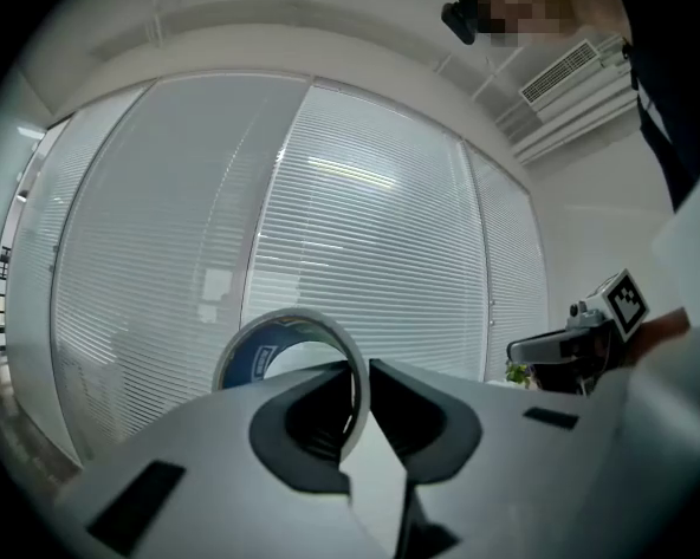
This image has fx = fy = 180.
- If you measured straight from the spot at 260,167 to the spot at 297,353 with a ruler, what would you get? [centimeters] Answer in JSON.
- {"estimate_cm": 52.9}
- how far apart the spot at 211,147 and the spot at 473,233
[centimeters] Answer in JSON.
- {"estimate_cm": 102.9}
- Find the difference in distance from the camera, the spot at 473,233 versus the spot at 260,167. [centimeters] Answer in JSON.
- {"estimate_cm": 23.6}
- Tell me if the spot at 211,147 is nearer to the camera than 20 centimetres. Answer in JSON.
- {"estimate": false}
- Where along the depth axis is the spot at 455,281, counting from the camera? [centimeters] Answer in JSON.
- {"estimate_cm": 61.1}
